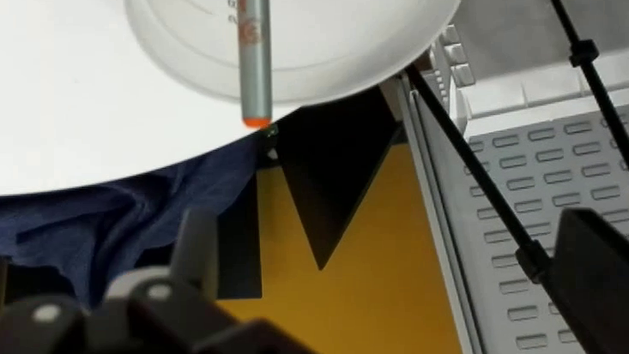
### How much distance separates the camera from point (408, 226)? Give it in metres.
About 1.44 m from the camera.

### Report the depth value at point (389, 209). Give it in metres.
Somewhere near 1.46 m.

### Which of point (366, 335) or point (26, 337) is the shorter distance from the camera?
Should be point (26, 337).

### Depth difference? point (428, 320) vs. point (408, 1). Give it in metres.
Approximately 1.14 m.

### How far is it from point (26, 337) over to point (366, 335)? Give it in metres.
Around 1.30 m, point to point.

### Next, the distance between point (408, 226) and point (408, 1). Give it in metres.
Around 1.25 m, point to point.

### At what distance from the camera does point (588, 189) appear? Give it in metres.
1.27 m or so.

